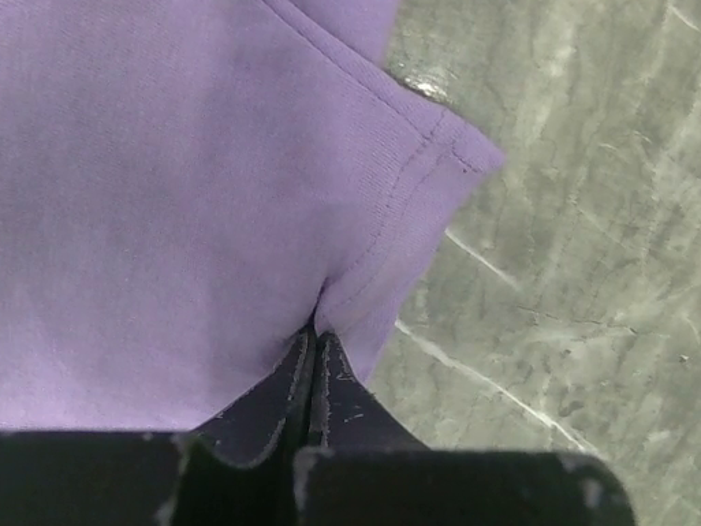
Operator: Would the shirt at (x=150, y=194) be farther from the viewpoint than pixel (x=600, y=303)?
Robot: no
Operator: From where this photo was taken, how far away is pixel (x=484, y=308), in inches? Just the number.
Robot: 6.1
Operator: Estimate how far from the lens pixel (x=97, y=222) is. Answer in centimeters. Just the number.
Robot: 12.2
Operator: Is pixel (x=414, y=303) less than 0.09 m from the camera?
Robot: no
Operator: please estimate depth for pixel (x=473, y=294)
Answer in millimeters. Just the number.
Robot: 153
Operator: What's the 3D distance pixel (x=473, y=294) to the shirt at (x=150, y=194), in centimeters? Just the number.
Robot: 9.0
